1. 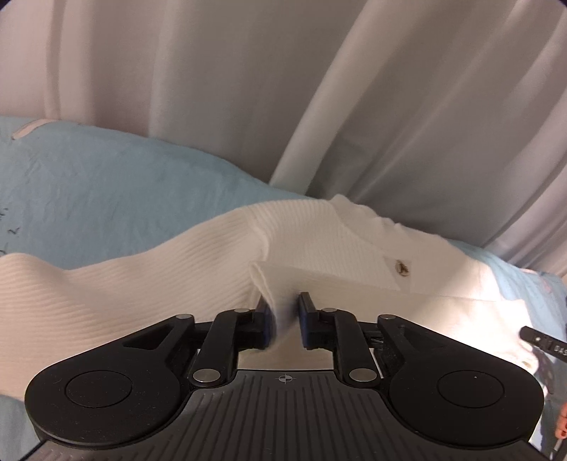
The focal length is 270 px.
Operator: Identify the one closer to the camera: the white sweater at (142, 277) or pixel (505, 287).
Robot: The white sweater at (142, 277)
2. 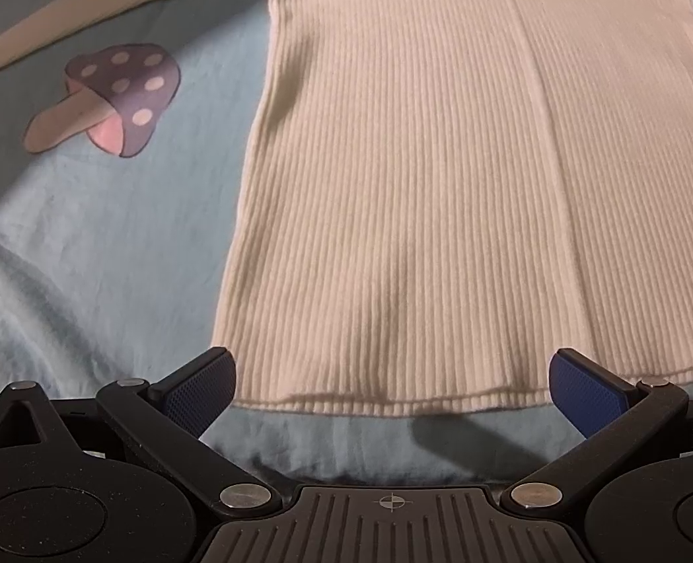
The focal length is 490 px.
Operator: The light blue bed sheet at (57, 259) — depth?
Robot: About 0.27 metres
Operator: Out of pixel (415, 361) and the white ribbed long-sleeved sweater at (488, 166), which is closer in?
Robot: Pixel (415, 361)
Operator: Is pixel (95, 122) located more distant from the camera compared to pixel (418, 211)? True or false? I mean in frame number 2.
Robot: True
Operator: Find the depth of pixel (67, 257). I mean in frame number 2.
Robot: About 0.27 metres
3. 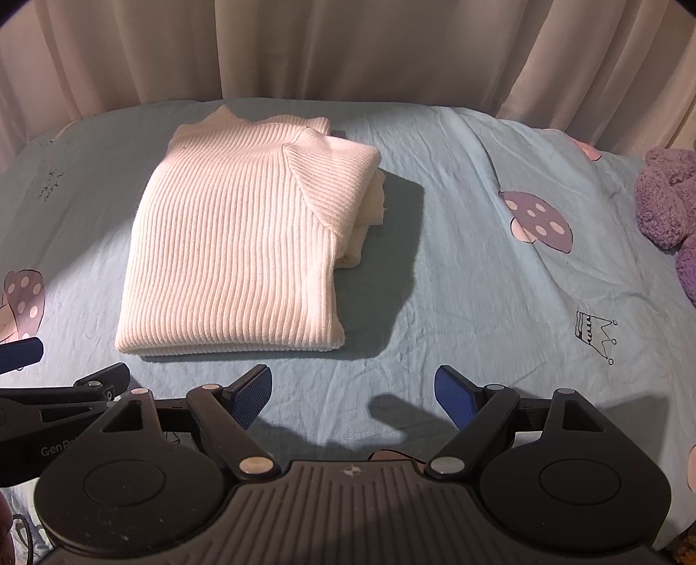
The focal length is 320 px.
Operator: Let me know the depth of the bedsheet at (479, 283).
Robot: About 0.27 metres
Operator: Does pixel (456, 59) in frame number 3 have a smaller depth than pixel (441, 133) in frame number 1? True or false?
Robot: False
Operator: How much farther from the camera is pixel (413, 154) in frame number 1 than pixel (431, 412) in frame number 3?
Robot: 0.10 metres
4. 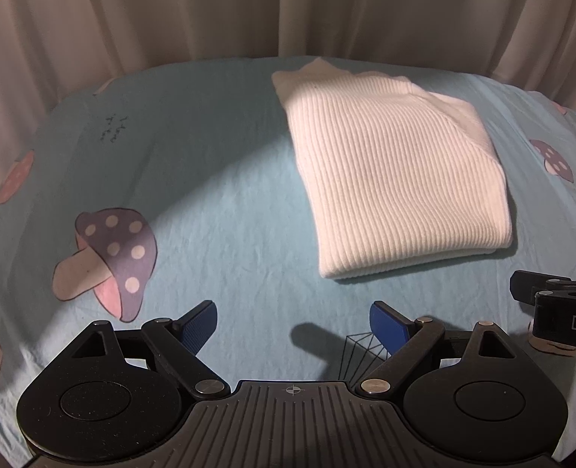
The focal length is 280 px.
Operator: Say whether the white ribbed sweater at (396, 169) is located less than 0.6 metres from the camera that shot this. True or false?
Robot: True
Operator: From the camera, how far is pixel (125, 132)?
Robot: About 0.36 metres
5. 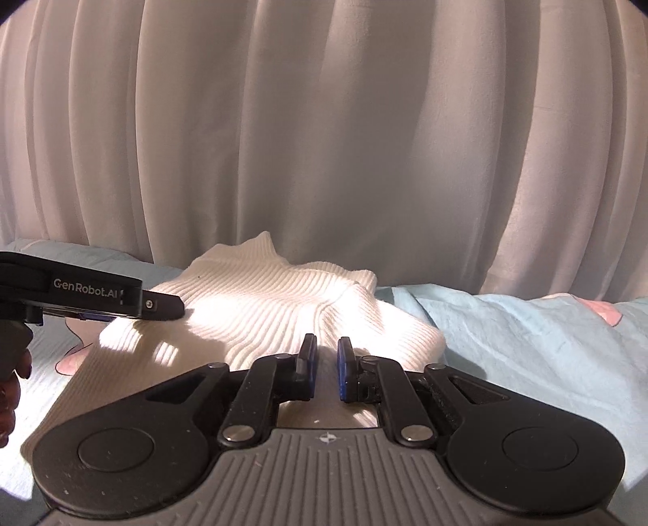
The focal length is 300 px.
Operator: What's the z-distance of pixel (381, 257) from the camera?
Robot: About 0.41 metres
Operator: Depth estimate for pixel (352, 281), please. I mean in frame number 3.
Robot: About 0.27 metres
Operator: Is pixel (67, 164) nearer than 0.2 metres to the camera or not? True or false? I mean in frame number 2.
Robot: False
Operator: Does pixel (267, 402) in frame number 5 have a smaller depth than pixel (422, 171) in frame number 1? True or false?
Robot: True
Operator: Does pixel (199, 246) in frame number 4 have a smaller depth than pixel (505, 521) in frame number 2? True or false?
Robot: False
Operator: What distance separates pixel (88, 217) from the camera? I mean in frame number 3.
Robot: About 0.30 metres
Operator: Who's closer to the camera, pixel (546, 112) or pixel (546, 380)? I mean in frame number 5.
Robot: Pixel (546, 380)
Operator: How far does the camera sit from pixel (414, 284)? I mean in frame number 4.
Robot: About 0.23 metres
